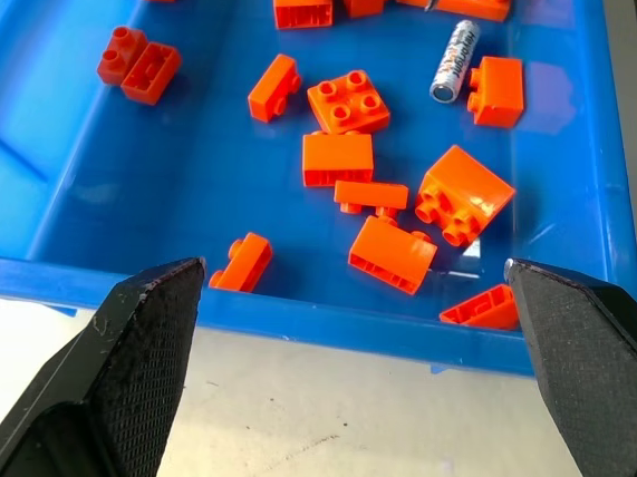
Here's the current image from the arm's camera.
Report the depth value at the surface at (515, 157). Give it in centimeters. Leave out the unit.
20.1
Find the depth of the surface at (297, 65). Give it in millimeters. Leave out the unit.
225
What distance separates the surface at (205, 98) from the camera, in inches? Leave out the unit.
8.6
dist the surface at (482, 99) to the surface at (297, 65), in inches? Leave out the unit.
3.6
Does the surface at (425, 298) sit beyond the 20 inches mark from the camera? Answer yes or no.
no
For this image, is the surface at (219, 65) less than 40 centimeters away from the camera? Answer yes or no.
yes
